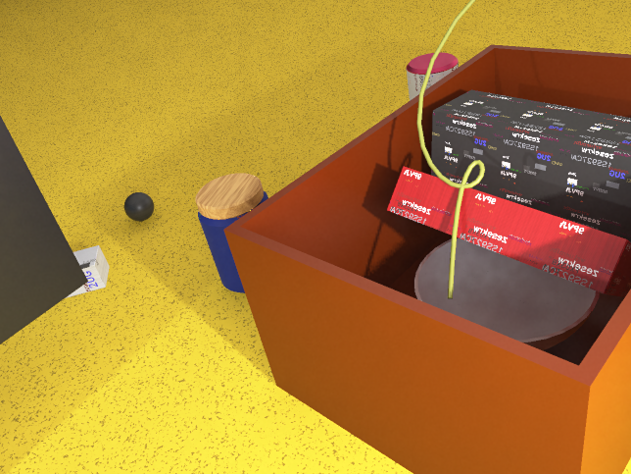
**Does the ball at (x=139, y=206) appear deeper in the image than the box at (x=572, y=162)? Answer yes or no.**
Yes.

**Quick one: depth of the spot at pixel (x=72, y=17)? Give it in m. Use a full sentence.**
Looking through the camera, the spot at pixel (x=72, y=17) is about 2.182 m away.

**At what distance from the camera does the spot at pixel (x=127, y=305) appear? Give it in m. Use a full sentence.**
Measured from the camera, the spot at pixel (x=127, y=305) is 0.657 m away.

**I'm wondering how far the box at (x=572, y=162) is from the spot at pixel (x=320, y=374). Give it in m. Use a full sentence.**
The box at (x=572, y=162) lies at a distance from the spot at pixel (x=320, y=374) of about 0.254 m.

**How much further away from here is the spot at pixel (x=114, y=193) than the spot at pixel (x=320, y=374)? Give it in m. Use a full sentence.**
The camera's distance to the spot at pixel (x=114, y=193) is greater than its distance to the spot at pixel (x=320, y=374) by 0.454 m.

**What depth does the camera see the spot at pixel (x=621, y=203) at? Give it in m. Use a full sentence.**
The spot at pixel (x=621, y=203) lies at roughly 0.442 m from the camera.

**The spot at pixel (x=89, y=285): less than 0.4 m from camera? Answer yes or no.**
No.

